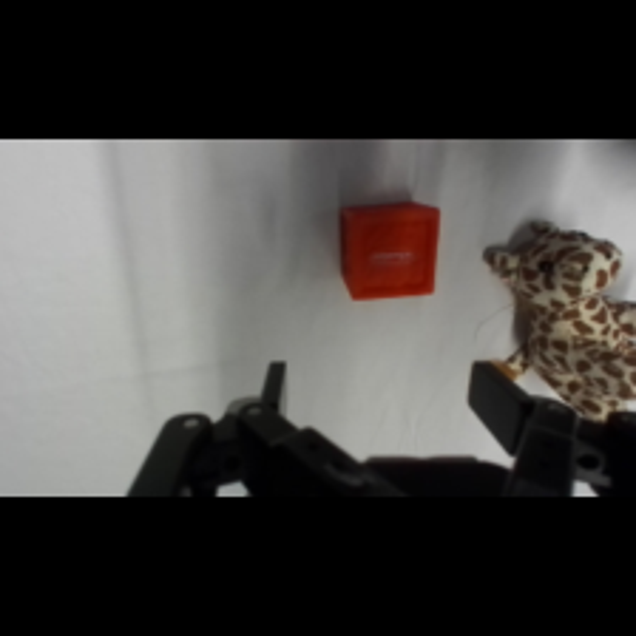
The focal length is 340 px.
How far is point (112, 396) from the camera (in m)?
0.306
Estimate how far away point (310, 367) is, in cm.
30.1
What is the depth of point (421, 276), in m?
0.223
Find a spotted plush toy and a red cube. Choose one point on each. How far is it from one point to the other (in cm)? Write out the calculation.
Spotted plush toy: pixel (569, 313), depth ≈ 24.2 cm
Red cube: pixel (390, 251), depth ≈ 21.6 cm
Offset across the image ≈ 13.7 cm
Depth offset = 24.2 - 21.6 = 2.6 cm
Total distance = √(offset across the image² + depth offset²) = √(13.7² + 2.6²) = 13.9 cm
